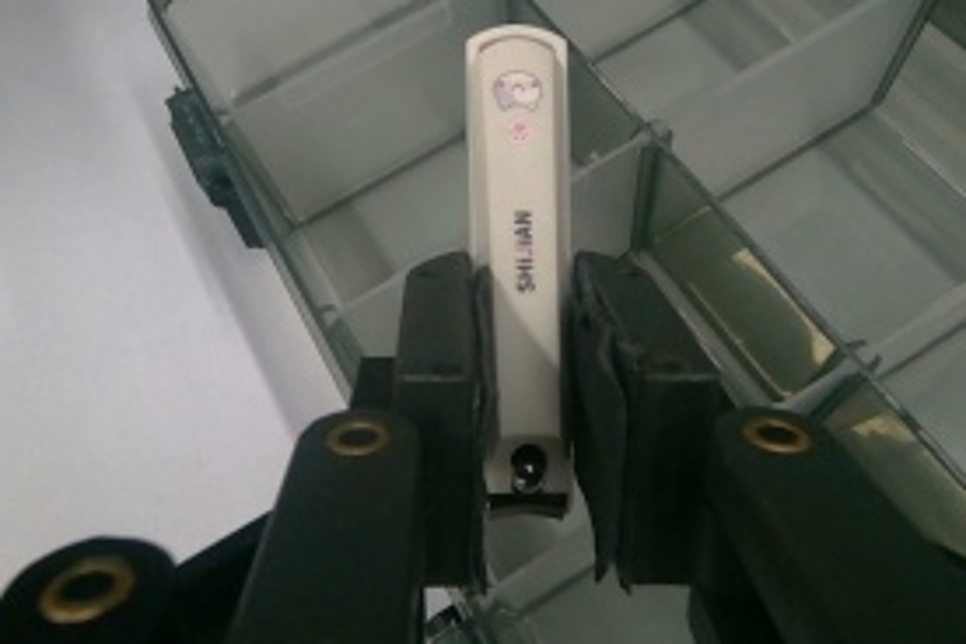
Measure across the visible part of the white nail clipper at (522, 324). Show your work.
True size: about 5.9 cm
Edge pixels: (514, 25), (528, 508)
Apparent size = sqrt((528 - 514)^2 + (508 - 25)^2) = 483 px
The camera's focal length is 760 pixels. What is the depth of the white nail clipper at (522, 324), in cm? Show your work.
Depth = focal length * true size / apparent size = 760 * 5.9 / 483 = 9.3 cm
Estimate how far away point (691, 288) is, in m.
0.151
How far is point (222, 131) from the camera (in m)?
0.142
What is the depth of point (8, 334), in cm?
17.8
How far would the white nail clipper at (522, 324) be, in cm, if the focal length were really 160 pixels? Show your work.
Depth = focal length * true size / apparent size = 160 * 5.9 / 483 = 2.0 cm
